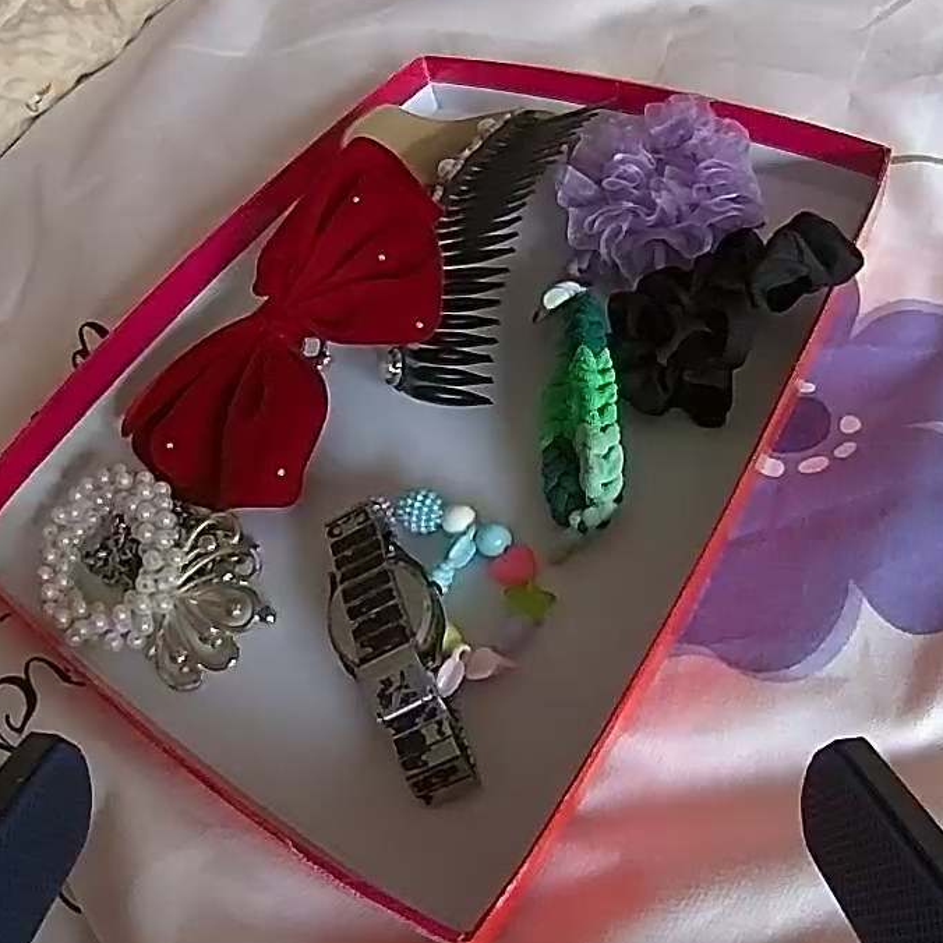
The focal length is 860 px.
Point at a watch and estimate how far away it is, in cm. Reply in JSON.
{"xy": [395, 639], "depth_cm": 20.4}
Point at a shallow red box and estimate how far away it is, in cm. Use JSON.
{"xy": [88, 430], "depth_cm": 28.2}
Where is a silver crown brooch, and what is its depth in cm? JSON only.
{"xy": [214, 611], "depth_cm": 23.4}
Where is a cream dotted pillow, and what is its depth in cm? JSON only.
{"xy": [4, 53], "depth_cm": 44.6}
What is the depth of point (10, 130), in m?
0.447
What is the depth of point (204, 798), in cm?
18.7
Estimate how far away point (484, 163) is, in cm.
27.6
